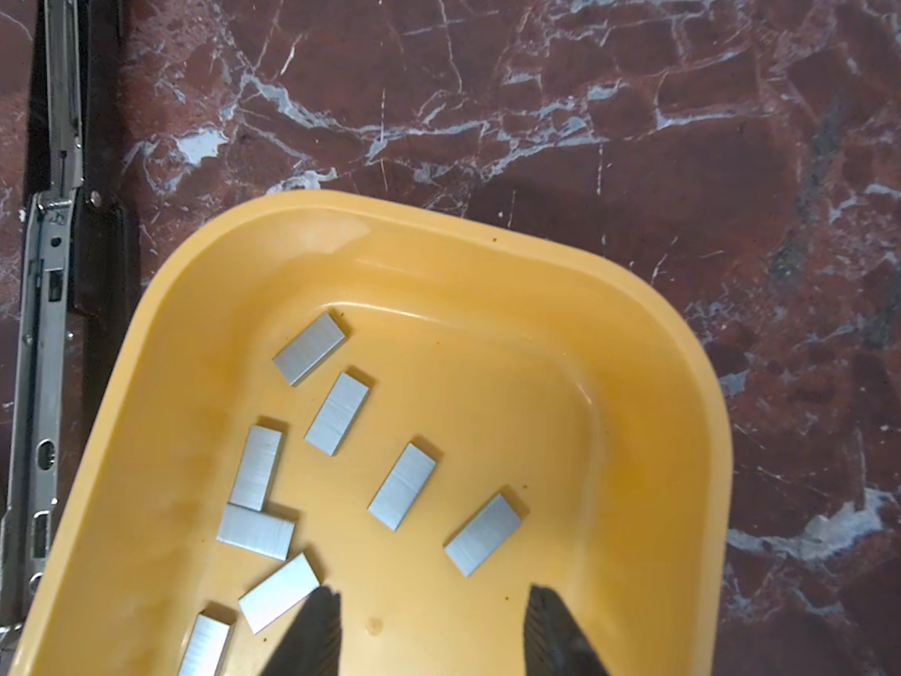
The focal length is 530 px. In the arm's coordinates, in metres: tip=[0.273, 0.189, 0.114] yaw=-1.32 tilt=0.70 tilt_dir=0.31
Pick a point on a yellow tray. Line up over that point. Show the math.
Yellow tray: pixel (426, 218)
Going straight down, the gripper lands at: (435, 525)
Gap right in the picture ≈ -0.001 m
Gap up in the picture ≈ 0.086 m
Picture right, in the arm's axes = (cos(yaw), sin(yaw)) = (cos(-1.32), sin(-1.32)) = (0.248, -0.969)
Picture up, in the arm's axes = (-sin(yaw), cos(yaw)) = (0.969, 0.248)
Move = gap right · picture right + gap up · picture up = -0.001 · (0.248, -0.969) + 0.086 · (0.969, 0.248) = (0.083, 0.022) m
Target = tip + move = (0.273, 0.189) + (0.083, 0.022) = (0.356, 0.211) m
Length of the move = √(0.083² + 0.022²) = 0.086 m
Lined up to begin with (within 0.02 m)? 0.086 ≥ 0.02, so no
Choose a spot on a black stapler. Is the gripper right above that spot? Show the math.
Black stapler: pixel (68, 80)
Going straight down, the gripper lands at: (435, 525)
Gap right in the picture ≈ -0.141 m
Gap up in the picture ≈ 0.156 m
Picture right, in the arm's axes = (cos(yaw), sin(yaw)) = (cos(-1.32), sin(-1.32)) = (0.248, -0.969)
Picture up, in the arm's axes = (-sin(yaw), cos(yaw)) = (0.969, 0.248)
Move = gap right · picture right + gap up · picture up = -0.141 · (0.248, -0.969) + 0.156 · (0.969, 0.248) = (0.116, 0.175) m
Target = tip + move = (0.273, 0.189) + (0.116, 0.175) = (0.389, 0.364) m
Length of the move = √(0.116² + 0.175²) = 0.210 m
Lined up (within 0.02 m)? 0.210 ≥ 0.02, so no
